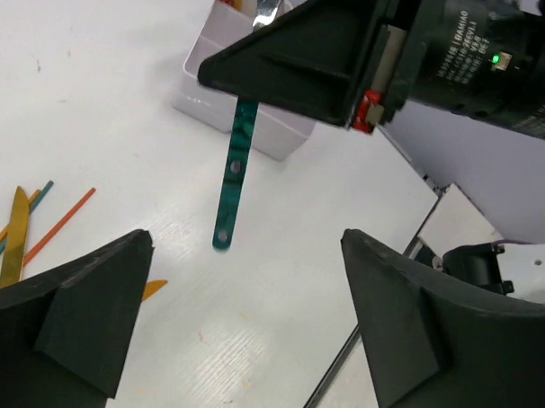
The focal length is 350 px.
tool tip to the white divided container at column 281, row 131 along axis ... 28.5 cm.
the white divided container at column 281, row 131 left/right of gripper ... Right.
